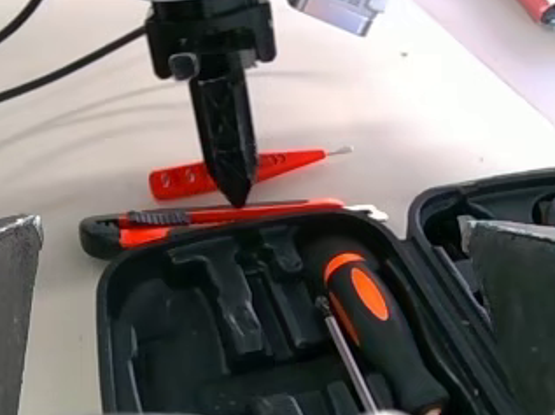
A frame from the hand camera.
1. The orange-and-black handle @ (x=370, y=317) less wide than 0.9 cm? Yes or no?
No
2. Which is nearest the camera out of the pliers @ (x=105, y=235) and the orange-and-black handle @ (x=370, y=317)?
orange-and-black handle
